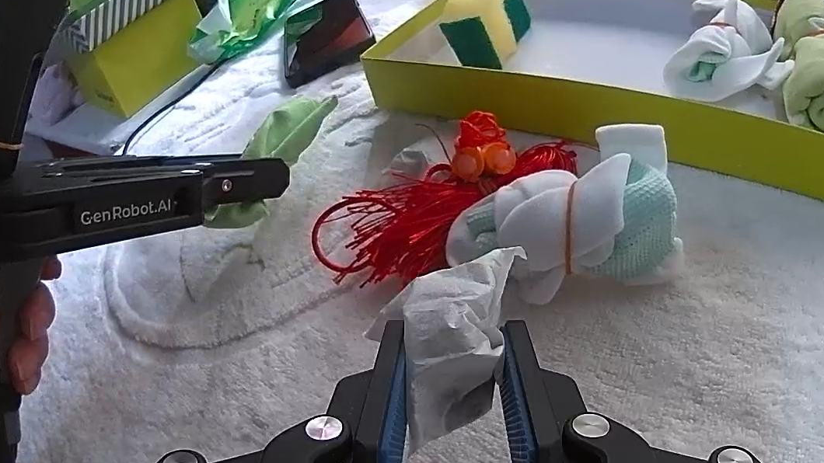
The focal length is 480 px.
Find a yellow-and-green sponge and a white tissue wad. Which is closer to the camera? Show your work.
Yellow-and-green sponge: at (485, 25), depth ~ 25.3 cm
White tissue wad: at (451, 309), depth ~ 10.8 cm
Comparison: 10.8 < 25.3
Closer to the camera: white tissue wad
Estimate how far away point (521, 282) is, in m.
0.158
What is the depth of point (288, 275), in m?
0.202
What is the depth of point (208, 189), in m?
0.153
